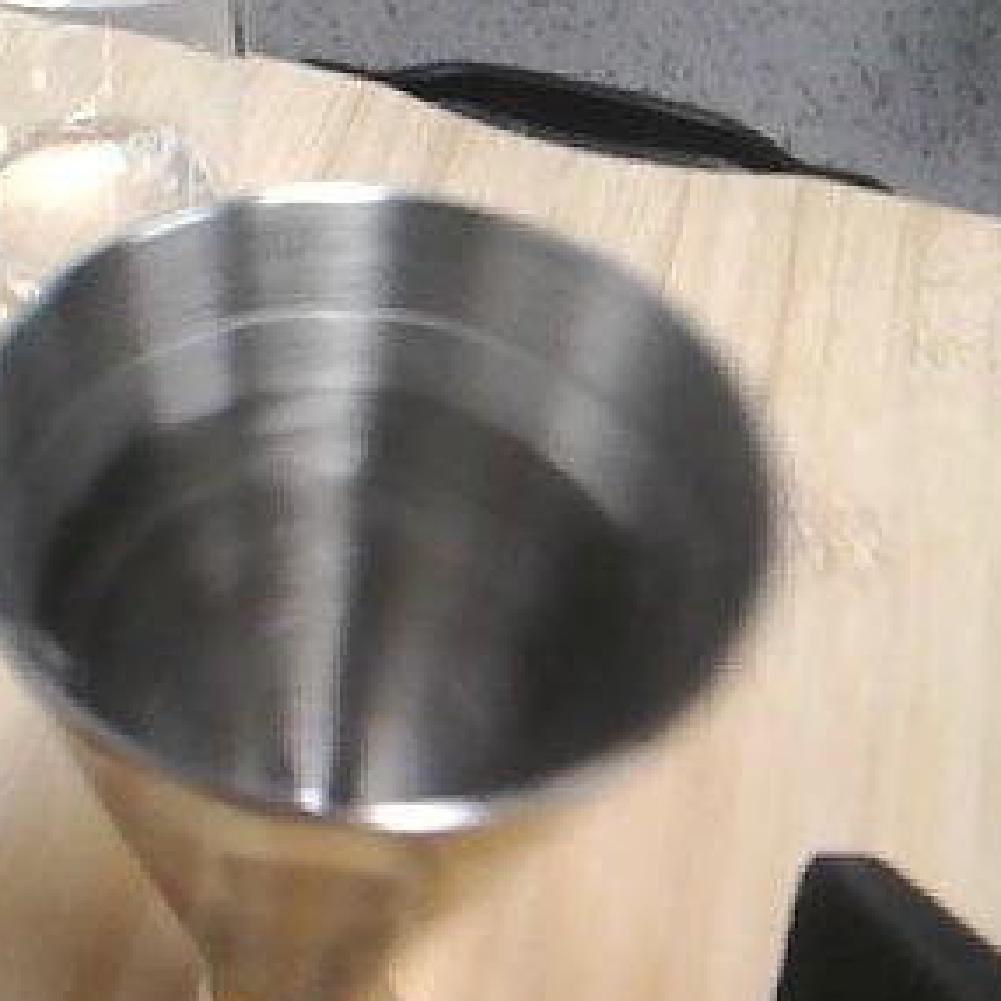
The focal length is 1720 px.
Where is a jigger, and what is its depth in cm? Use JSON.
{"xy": [358, 505], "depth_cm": 13.6}
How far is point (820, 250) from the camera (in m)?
0.297
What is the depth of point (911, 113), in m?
0.352
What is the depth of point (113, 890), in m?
0.208
